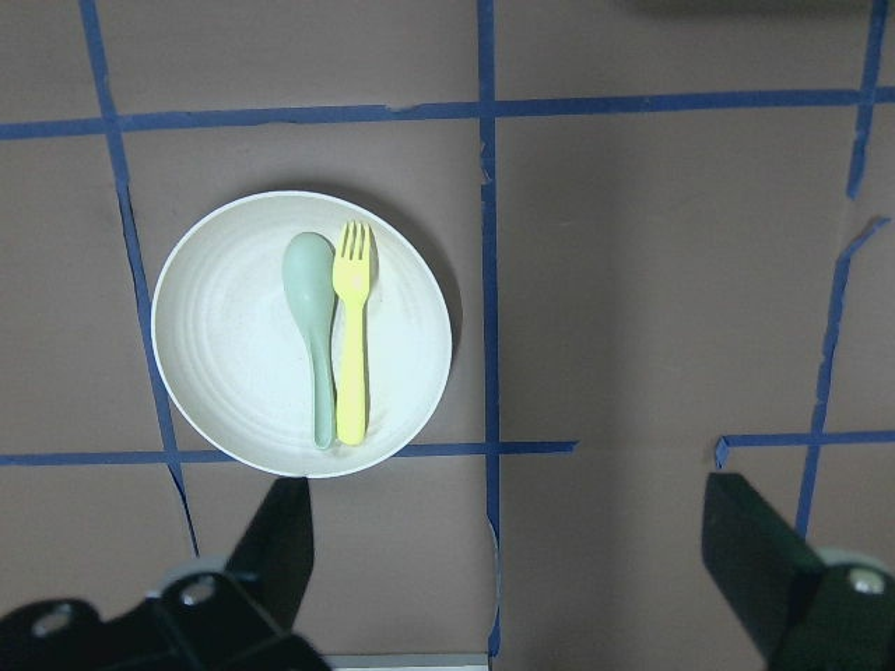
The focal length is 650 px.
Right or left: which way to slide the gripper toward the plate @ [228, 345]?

left

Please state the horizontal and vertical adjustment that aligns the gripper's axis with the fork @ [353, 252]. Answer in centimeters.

left: 8.7 centimeters, up: 3.5 centimeters

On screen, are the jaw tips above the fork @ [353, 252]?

no

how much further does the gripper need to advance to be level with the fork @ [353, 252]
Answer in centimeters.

27.8 centimeters

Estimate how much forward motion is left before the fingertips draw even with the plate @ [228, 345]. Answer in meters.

0.295 meters

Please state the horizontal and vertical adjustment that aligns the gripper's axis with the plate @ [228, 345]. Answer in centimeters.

left: 18.0 centimeters, down: 3.2 centimeters

